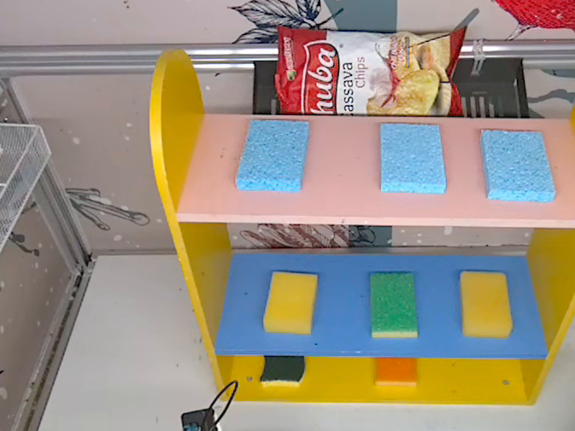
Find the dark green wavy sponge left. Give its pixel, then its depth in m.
(276, 367), 1.027 m
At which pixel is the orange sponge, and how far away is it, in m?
(390, 371), 1.025 m
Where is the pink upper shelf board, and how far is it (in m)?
(343, 185), 0.740 m
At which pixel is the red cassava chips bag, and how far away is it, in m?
(319, 72), 0.881 m
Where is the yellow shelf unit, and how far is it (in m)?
(377, 267), 0.999 m
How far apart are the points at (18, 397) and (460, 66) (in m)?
0.913
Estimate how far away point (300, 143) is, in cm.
76.8
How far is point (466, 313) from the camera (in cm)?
93.0
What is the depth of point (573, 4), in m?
0.920
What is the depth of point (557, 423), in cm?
98.7
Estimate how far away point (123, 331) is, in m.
1.106
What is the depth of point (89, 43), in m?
0.940
